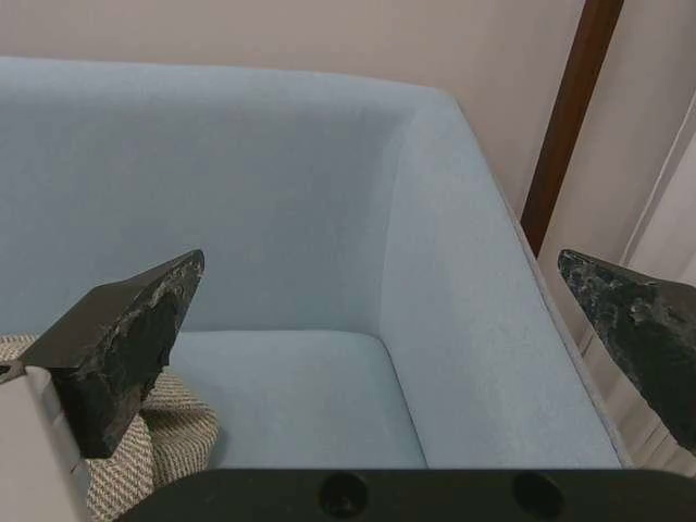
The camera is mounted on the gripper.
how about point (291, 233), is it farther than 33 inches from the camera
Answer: No.
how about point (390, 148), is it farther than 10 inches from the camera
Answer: Yes.
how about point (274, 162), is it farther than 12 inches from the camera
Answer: Yes.
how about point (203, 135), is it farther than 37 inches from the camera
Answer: No.
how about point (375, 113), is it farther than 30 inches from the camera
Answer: No.
